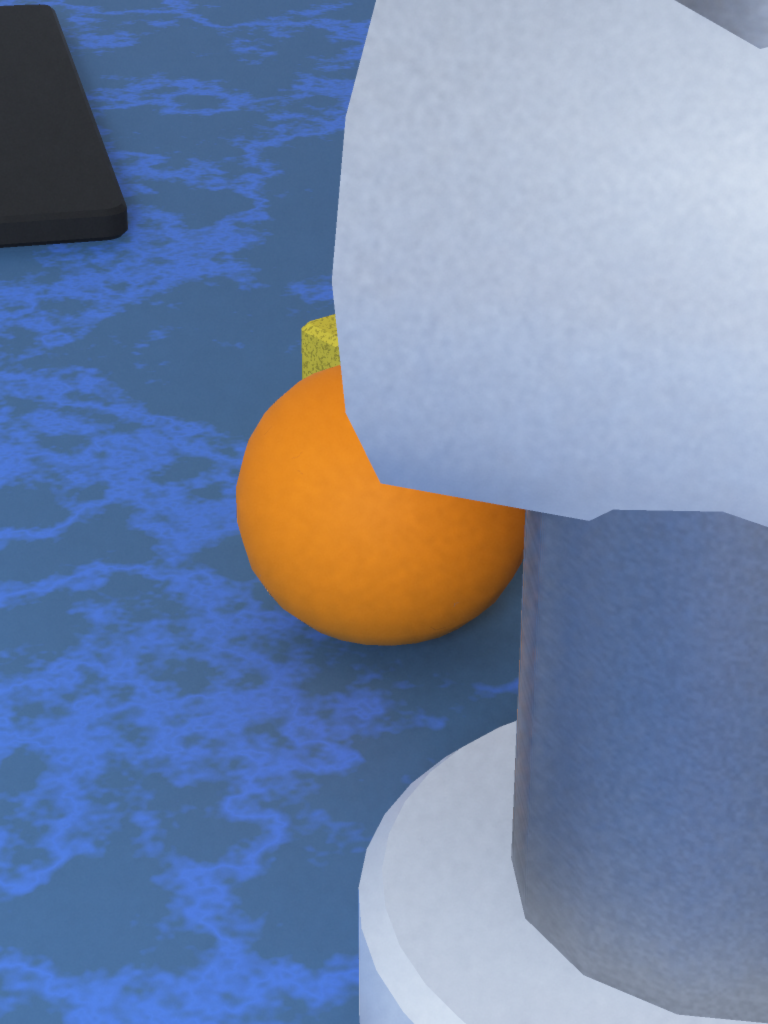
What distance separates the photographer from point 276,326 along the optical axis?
26.12 inches

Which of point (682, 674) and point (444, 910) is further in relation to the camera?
point (444, 910)

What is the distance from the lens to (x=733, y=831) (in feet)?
0.968

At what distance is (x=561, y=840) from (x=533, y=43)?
0.418 ft

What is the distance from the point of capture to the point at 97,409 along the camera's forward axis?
23.73 inches

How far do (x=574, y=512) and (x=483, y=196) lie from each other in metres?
0.053

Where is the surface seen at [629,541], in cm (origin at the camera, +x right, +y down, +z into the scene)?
(3.5, 0.4, 28.3)

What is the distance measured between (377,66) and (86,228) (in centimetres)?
48.6

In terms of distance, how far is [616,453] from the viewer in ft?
0.875

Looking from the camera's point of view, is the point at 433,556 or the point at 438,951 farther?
the point at 433,556

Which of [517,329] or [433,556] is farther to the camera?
[433,556]

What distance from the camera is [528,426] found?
10.60 inches

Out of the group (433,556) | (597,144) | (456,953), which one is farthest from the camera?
(433,556)

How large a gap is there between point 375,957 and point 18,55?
69.1 centimetres

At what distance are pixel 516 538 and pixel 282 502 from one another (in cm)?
5.5

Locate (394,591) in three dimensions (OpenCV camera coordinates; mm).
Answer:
(2, 18, 447)

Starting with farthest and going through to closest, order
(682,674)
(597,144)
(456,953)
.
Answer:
(456,953) → (682,674) → (597,144)

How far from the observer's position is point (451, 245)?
26.0cm

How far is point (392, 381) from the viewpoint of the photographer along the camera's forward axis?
0.897 ft

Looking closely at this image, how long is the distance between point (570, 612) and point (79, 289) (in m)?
0.427

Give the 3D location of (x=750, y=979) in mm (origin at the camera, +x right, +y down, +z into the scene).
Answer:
(56, 72, 307)

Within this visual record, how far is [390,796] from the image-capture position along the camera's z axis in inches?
16.69

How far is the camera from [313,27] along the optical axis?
1036 mm
